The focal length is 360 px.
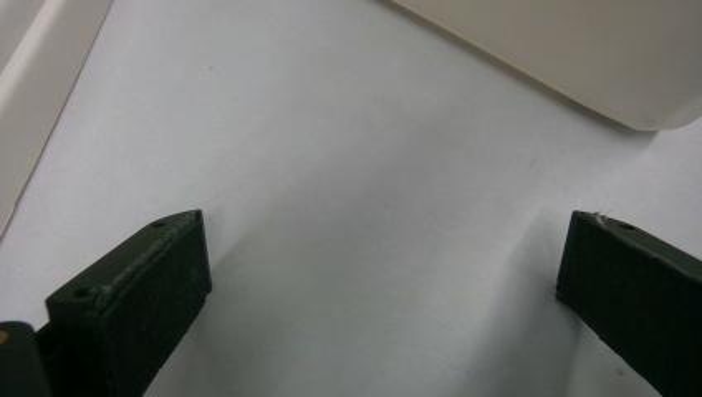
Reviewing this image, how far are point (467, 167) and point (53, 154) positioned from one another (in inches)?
5.21

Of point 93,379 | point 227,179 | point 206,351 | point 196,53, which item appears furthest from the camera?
point 196,53

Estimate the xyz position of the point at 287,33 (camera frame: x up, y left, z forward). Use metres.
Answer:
(0.063, 0.024, 0.138)

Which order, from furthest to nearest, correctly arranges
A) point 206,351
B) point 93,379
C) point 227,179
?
point 227,179 > point 206,351 > point 93,379

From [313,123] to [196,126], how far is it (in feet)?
0.13

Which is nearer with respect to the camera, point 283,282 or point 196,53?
point 283,282

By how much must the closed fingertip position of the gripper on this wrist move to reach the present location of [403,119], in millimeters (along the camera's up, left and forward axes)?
(33, -7, 8)

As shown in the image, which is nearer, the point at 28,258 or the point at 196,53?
the point at 28,258

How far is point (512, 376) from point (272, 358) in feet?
0.20

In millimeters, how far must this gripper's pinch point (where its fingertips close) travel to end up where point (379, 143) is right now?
25

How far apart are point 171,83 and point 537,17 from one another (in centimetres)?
12.2

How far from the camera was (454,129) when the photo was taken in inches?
4.69

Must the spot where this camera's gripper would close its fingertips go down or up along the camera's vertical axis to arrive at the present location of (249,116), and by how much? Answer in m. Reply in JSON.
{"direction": "up", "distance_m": 0.034}

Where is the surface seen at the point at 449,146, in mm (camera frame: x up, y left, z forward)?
(17, -33, 116)

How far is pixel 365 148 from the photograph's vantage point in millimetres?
116

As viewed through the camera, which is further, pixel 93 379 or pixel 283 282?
pixel 283 282

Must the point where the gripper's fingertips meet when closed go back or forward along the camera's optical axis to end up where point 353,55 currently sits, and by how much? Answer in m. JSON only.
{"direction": "forward", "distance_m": 0.021}

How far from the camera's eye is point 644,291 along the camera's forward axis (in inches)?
2.50

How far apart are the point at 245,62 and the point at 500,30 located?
89mm

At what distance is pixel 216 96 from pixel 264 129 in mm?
23

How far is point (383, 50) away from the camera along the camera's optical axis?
0.13m

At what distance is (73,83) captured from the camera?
0.13 m

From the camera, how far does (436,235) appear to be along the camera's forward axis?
103mm

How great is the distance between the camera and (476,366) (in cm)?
8.9

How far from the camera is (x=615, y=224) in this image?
73 millimetres

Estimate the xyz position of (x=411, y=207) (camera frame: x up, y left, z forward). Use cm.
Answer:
(-0.3, -1.9, 10.7)

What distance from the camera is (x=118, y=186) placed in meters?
0.11
